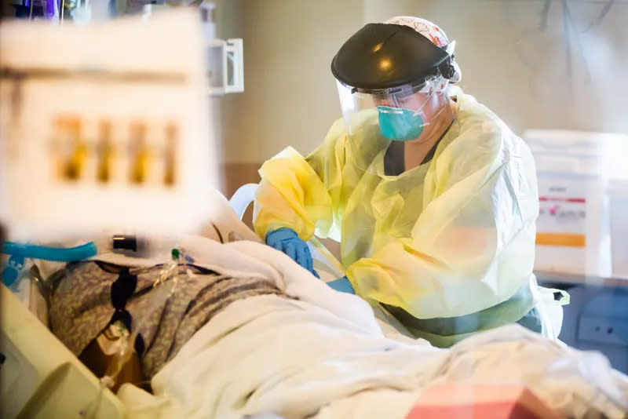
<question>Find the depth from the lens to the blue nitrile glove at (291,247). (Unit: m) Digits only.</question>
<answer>2.04</answer>
